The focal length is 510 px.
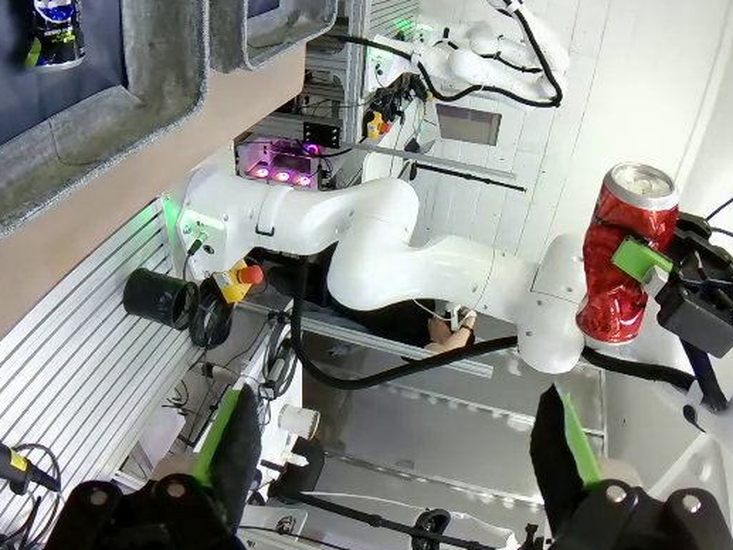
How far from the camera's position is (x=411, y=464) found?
9.796 feet

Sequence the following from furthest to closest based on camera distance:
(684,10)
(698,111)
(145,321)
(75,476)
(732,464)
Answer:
(698,111)
(684,10)
(732,464)
(145,321)
(75,476)

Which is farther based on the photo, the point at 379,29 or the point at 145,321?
the point at 379,29

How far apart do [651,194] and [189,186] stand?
2.502 feet

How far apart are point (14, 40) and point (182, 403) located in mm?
891

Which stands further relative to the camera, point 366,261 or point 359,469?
point 359,469

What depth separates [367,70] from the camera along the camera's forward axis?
5.757ft

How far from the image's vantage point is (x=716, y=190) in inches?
94.58

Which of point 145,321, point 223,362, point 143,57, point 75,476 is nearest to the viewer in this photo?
point 143,57

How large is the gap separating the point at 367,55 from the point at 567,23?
1736 mm

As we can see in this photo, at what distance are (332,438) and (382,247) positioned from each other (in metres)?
2.56

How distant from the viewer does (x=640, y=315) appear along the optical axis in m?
0.33

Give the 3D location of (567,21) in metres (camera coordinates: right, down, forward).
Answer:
(1.217, -1.536, 2.694)

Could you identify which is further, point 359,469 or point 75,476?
point 359,469

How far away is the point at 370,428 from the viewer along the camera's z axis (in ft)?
10.35

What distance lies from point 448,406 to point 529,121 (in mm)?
1939

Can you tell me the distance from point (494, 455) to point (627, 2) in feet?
9.54

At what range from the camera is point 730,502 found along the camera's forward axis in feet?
5.24

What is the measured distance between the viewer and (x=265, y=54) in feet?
1.92

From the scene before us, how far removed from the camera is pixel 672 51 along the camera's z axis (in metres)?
2.52

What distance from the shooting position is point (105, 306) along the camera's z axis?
72.6 centimetres

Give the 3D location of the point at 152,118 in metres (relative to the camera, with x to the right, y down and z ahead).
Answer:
(-0.208, -0.152, 0.456)

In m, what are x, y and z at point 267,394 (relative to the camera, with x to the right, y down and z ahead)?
(-0.234, 0.282, 1.176)
